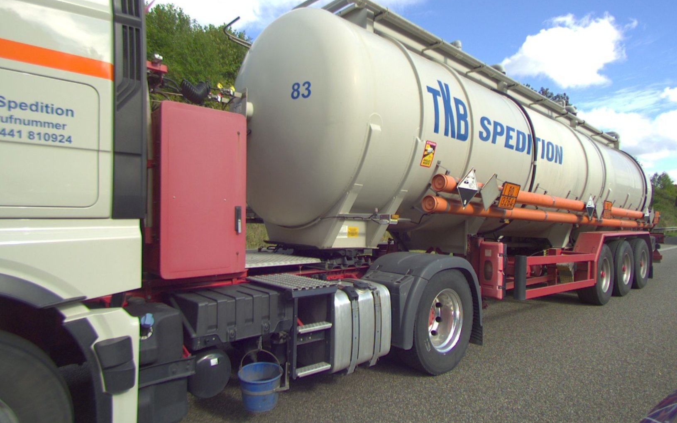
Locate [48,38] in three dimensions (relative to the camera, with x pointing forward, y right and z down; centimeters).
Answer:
(184, -132, -76)

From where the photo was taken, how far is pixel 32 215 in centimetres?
182

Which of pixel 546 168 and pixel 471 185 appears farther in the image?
pixel 546 168

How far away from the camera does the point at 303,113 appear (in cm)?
360

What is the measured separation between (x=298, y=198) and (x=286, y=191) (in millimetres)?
153

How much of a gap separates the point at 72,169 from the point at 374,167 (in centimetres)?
239

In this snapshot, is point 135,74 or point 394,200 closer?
point 135,74

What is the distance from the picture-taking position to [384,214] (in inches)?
166

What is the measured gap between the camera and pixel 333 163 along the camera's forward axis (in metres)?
3.56

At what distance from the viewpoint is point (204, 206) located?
264 centimetres

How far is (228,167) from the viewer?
2.77m

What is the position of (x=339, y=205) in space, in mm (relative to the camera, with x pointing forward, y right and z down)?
(3895, 8, -51)

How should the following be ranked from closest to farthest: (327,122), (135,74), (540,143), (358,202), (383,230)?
(135,74) → (327,122) → (358,202) → (383,230) → (540,143)

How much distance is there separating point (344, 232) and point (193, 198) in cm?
171

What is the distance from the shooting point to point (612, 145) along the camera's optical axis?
9.02m

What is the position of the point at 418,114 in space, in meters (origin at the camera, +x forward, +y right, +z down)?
(3.96, 0.76, -0.89)

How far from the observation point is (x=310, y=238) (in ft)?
13.8

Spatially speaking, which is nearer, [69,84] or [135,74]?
[69,84]

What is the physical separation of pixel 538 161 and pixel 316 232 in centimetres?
338

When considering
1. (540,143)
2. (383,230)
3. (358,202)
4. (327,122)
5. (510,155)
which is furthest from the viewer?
(540,143)

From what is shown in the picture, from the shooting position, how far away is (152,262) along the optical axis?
2.80 metres

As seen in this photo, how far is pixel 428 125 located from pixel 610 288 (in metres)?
5.58

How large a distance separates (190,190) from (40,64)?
1012 mm
